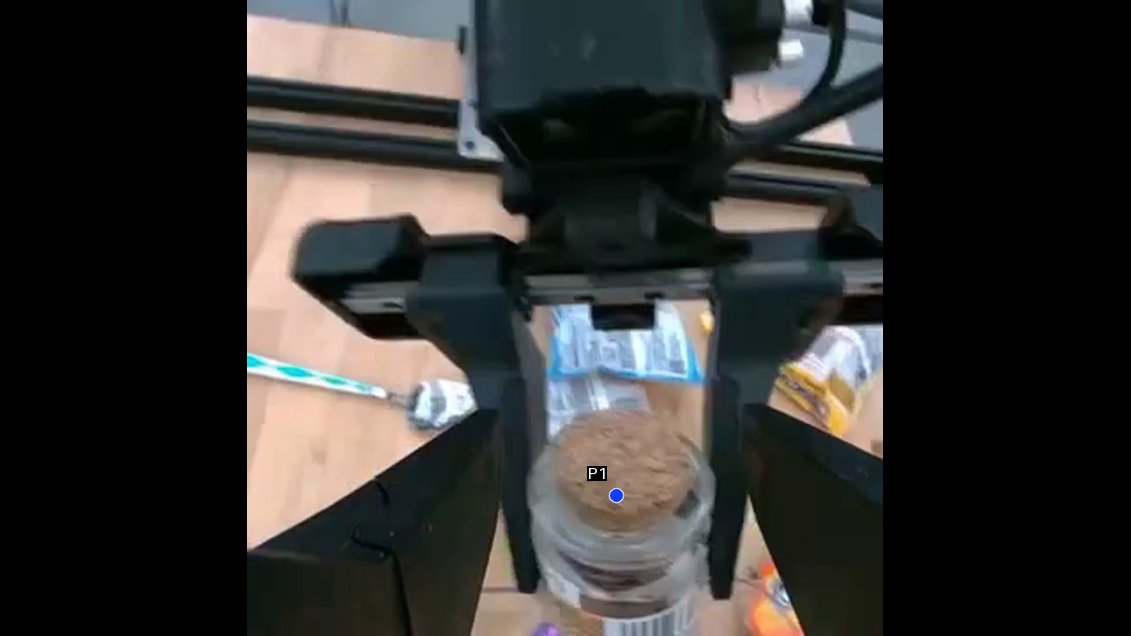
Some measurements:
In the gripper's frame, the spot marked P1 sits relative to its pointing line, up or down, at 1.3 cm down.
